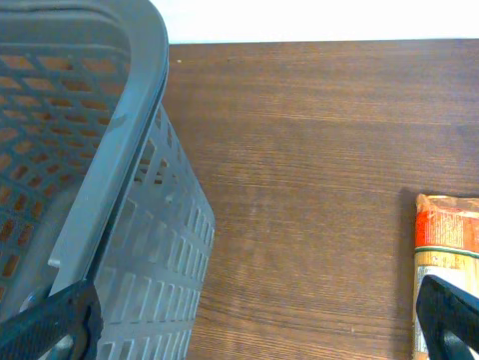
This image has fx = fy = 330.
<question>remaining end effector advance to the grey slatted basket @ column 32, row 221, in metres?</question>
<answer>0.271 meters</answer>
